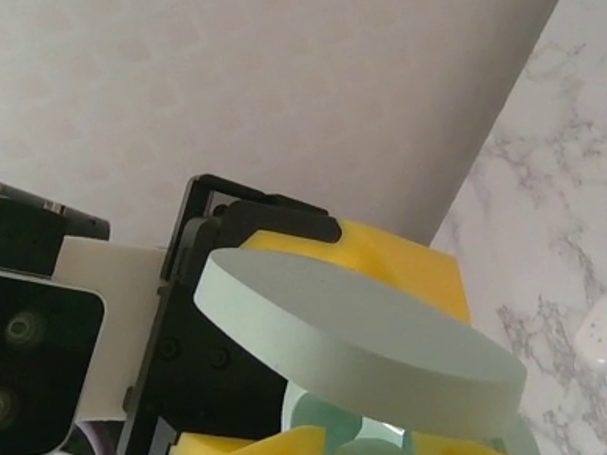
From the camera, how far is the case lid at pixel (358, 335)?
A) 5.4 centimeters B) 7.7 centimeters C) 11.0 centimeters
B)
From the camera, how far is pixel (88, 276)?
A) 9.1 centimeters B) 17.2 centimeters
B)
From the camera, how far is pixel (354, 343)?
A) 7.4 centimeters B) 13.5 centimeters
A)
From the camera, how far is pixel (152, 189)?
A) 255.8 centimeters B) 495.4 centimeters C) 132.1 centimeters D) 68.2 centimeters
D)
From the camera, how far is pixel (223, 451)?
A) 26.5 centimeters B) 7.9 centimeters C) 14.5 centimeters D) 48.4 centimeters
C)
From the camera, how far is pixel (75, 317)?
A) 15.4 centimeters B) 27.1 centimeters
A)
